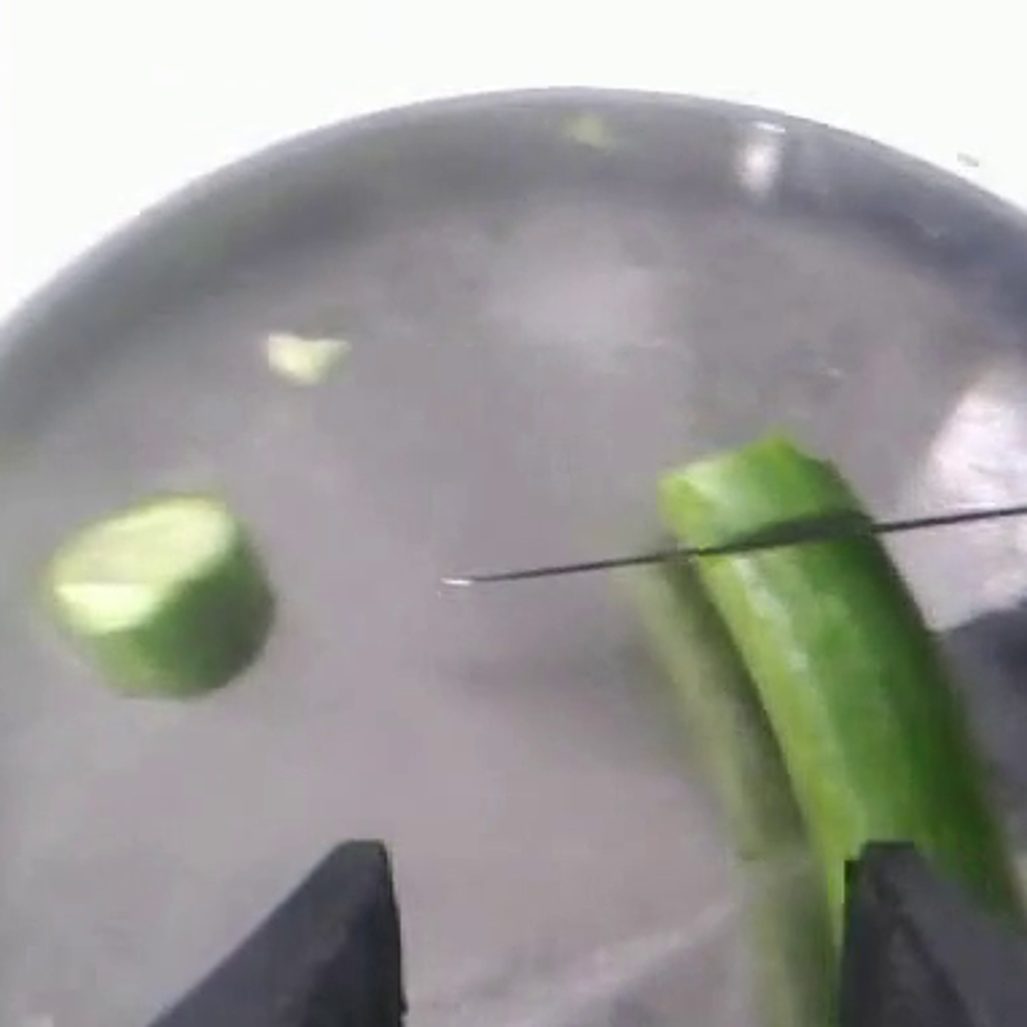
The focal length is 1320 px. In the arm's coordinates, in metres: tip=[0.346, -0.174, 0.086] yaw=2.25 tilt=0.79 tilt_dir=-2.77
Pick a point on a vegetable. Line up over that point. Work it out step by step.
Vegetable: at (162, 598)
Where the gripper would land: (482, 996)
Offset right in the image ≈ -0.047 m
Offset up in the image ≈ 0.050 m
Image right, in the arm's axes = (cos(yaw), sin(yaw)) = (cos(2.25), sin(2.25)) = (-0.628, 0.778)
Image up, in the arm's axes = (-sin(yaw), cos(yaw)) = (-0.778, -0.628)
Move = offset right × image right + offset up × image up = -0.047 × (-0.628, 0.778) + 0.050 × (-0.778, -0.628) = (-0.009, -0.068) m
Goal = tip + move = (0.346, -0.174) + (-0.009, -0.068) = (0.337, -0.242) m
Length of the move = √((-0.009)² + (-0.068)²) = 0.069 m
Lined up to begin with (within 0.02 m)? 0.069 ≥ 0.02, so no
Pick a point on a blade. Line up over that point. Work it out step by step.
Blade: at (993, 512)
Where the gripper would land: (482, 996)
Offset right in the image ≈ 0.085 m
Offset up in the image ≈ 0.081 m
Image right, in the arm's axes = (cos(yaw), sin(yaw)) = (cos(2.25), sin(2.25)) = (-0.628, 0.778)
Image up, in the arm's axes = (-sin(yaw), cos(yaw)) = (-0.778, -0.628)
Move = offset right × image right + offset up × image up = 0.085 × (-0.628, 0.778) + 0.081 × (-0.778, -0.628) = (-0.116, 0.015) m
Goal = tip + move = (0.346, -0.174) + (-0.116, 0.015) = (0.230, -0.159) m
Length of the move = √((-0.116)² + 0.015²) = 0.117 m
Lined up to begin with (within 0.02 m)? 0.117 ≥ 0.02, so no
